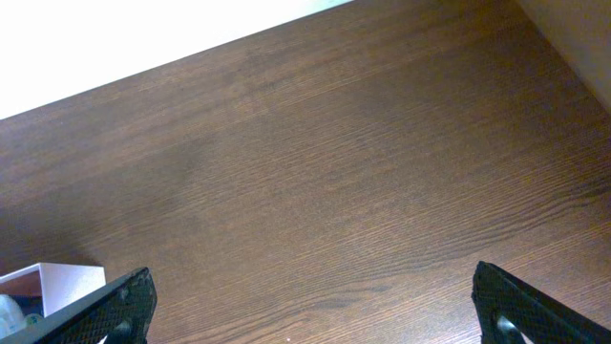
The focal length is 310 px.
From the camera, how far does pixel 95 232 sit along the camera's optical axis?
400 mm

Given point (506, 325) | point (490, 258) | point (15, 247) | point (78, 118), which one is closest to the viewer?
point (506, 325)

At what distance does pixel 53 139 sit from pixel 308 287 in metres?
0.424

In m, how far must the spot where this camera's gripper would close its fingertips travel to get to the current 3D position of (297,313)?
0.290

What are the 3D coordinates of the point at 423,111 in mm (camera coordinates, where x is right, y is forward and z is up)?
(169, 433, 84)

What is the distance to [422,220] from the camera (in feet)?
1.255

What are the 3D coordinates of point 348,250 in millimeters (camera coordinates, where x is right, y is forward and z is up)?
(56, 375, -97)

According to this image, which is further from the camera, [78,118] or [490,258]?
[78,118]

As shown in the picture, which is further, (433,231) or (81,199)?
(81,199)

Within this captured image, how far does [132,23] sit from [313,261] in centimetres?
38.9

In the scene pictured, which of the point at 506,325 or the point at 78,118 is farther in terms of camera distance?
the point at 78,118

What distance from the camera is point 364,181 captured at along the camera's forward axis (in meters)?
0.404

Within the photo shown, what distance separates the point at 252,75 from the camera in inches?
18.50

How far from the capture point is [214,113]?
0.451m

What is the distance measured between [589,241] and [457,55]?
294 millimetres

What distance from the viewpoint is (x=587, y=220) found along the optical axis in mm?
372

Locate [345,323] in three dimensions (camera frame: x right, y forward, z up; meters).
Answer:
(0.048, 0.349, -0.172)

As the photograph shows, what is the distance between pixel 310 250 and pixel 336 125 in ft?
0.570

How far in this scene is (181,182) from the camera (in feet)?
1.370

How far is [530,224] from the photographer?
1.226 feet

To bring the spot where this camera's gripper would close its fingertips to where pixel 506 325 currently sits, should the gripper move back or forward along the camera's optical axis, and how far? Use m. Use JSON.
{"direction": "back", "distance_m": 0.019}

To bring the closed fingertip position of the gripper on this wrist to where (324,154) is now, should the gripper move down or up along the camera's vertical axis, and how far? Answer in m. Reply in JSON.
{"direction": "up", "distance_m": 0.057}

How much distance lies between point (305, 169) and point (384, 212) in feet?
0.376

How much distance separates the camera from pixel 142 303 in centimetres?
8.0

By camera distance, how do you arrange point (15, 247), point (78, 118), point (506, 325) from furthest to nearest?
point (78, 118) → point (15, 247) → point (506, 325)

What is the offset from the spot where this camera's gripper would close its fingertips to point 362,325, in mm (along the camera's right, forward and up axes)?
(67, 252, -139)

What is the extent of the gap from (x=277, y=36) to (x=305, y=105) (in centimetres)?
13.6
